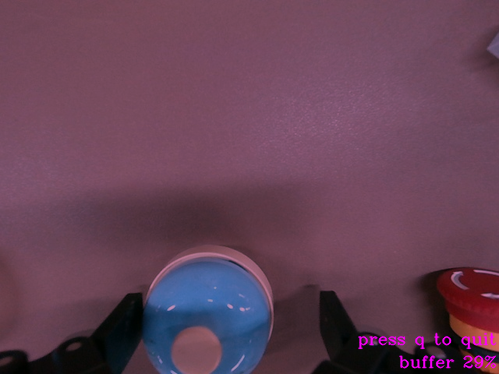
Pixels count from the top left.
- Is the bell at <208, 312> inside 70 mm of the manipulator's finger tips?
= Yes.
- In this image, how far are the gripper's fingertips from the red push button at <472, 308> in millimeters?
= 111
